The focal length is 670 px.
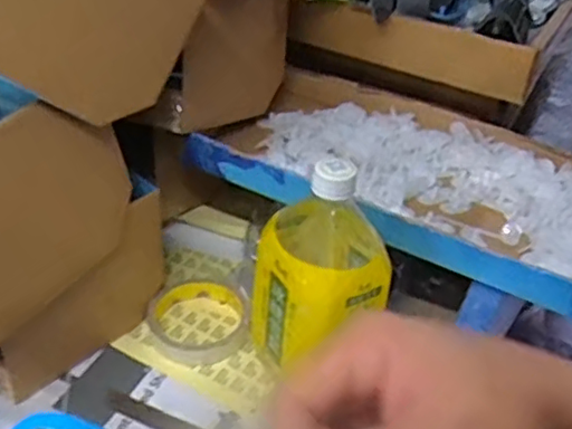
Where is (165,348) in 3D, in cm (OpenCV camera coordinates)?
(-10.3, 11.4, 57.4)

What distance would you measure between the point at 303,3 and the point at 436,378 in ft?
1.76

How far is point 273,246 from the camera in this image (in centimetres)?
48.0

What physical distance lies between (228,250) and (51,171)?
0.841 ft

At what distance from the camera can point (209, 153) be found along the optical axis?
0.58m

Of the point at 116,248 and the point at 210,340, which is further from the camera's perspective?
the point at 210,340

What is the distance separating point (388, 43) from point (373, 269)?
0.918 feet

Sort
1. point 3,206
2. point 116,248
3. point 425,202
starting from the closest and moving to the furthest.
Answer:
point 3,206 → point 116,248 → point 425,202

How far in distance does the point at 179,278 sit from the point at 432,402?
1.509ft

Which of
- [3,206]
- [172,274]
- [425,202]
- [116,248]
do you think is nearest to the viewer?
[3,206]

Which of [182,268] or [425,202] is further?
[182,268]

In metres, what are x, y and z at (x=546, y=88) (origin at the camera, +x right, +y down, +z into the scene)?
(0.326, -0.157, 0.833)

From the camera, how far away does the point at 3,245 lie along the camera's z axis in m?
0.43

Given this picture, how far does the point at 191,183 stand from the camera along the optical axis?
0.70 m

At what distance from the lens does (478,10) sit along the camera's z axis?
65.7 centimetres

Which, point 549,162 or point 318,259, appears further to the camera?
point 549,162

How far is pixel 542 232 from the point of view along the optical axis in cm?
56.8

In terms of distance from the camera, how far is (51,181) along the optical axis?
451 mm

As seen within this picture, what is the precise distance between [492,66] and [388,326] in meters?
0.45

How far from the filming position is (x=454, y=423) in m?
0.21

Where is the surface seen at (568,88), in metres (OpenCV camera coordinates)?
(0.348, -0.155, 0.823)

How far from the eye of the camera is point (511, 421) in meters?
0.22

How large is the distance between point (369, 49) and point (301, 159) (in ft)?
0.49
